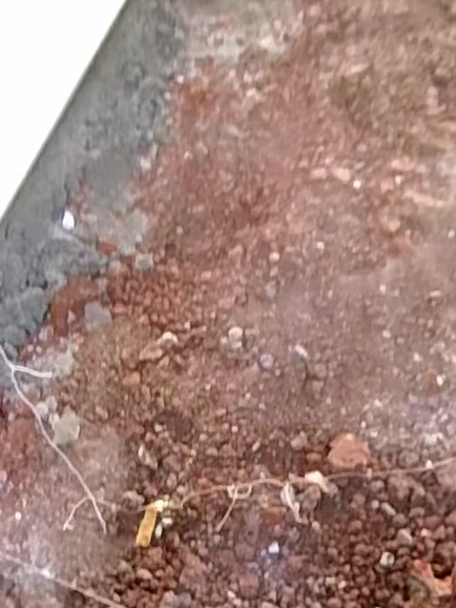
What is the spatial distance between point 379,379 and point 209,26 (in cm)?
52.4

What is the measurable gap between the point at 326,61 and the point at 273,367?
423mm

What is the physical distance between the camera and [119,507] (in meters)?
0.626

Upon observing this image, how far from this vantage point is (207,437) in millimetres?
643

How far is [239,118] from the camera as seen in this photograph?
82.2 cm

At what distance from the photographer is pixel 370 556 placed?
0.582 m

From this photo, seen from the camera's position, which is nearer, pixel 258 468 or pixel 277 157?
pixel 258 468

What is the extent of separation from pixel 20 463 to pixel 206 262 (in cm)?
31.5

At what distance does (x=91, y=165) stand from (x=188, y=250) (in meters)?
0.158

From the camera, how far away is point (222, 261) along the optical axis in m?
0.756

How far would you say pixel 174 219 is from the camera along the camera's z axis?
2.565 ft

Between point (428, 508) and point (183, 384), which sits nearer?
point (428, 508)

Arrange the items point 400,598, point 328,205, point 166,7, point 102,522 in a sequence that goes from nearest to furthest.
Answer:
point 400,598 < point 102,522 < point 328,205 < point 166,7

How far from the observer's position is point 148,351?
706 mm

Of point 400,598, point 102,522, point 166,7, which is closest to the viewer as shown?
point 400,598

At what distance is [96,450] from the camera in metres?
0.653

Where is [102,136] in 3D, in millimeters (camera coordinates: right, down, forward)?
(-152, -198, 809)

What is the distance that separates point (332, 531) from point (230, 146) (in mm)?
483

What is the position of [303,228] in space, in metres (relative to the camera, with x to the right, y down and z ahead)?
(0.089, -0.083, 0.734)

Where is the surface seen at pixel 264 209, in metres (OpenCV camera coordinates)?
(0.045, -0.108, 0.766)

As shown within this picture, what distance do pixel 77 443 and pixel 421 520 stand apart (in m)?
0.375

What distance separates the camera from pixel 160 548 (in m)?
0.597

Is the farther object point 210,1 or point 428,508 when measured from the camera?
point 210,1
